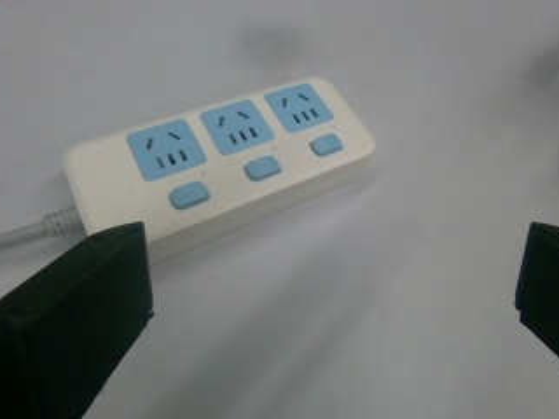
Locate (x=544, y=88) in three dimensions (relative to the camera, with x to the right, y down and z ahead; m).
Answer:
(0.237, -0.109, 0.325)

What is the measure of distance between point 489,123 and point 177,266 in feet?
0.85

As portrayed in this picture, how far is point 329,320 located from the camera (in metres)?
0.20

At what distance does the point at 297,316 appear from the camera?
20.3 cm

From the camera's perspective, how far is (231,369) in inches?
7.38

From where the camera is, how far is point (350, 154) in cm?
22.4

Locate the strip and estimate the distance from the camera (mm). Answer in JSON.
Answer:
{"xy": [226, 157], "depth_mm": 211}

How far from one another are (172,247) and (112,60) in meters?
0.16

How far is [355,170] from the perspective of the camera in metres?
0.23

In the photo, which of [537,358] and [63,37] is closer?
[537,358]

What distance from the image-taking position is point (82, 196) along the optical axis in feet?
0.63

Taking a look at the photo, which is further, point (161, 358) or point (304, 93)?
point (304, 93)

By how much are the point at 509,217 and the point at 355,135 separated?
0.12 metres

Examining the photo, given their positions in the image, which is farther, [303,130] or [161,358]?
[303,130]

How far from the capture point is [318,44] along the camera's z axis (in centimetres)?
31.6

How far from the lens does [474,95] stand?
308 mm

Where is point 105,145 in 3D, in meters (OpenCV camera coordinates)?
(-0.092, -0.034, 0.206)

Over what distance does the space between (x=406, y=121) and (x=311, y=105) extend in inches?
3.47
